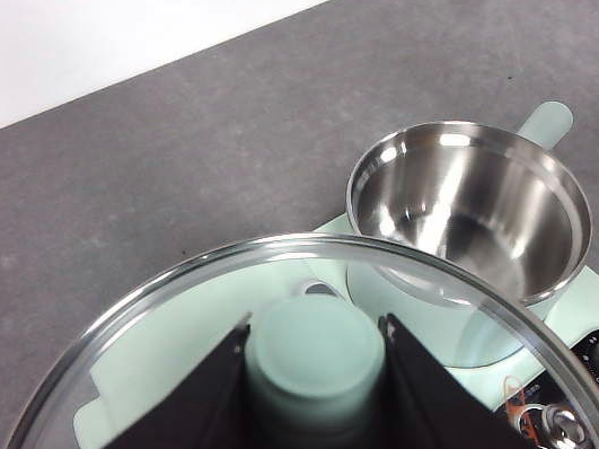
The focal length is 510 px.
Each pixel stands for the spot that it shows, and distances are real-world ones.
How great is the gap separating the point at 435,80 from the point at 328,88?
0.134 metres

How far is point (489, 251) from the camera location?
39.8cm

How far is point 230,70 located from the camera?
0.662m

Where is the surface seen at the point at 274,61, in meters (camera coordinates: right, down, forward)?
(-0.032, -0.214, 0.669)

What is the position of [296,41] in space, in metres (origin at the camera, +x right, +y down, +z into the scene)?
(-0.005, -0.250, 0.694)

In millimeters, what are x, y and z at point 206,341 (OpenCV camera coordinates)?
(-28, 35, 157)

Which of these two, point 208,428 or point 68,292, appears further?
point 68,292

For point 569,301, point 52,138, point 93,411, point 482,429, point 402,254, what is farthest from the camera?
point 52,138

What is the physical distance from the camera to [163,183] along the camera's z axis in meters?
0.547

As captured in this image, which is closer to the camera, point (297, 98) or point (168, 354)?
point (168, 354)

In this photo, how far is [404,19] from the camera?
71.3cm

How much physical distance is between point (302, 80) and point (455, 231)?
1.059 feet

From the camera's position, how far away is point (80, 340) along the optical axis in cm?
15.0

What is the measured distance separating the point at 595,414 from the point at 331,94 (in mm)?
538

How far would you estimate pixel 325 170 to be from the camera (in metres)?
0.547

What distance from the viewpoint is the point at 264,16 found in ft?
2.339

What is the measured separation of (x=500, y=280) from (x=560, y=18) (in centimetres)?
49.6

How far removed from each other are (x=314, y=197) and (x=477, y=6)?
42.4 cm

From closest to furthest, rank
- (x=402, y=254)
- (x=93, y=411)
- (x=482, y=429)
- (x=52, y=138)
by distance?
1. (x=482, y=429)
2. (x=93, y=411)
3. (x=402, y=254)
4. (x=52, y=138)

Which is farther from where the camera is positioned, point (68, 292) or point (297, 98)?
point (297, 98)

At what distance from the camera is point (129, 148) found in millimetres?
581

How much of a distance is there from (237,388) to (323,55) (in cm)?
63.3

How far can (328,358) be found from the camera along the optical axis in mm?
102
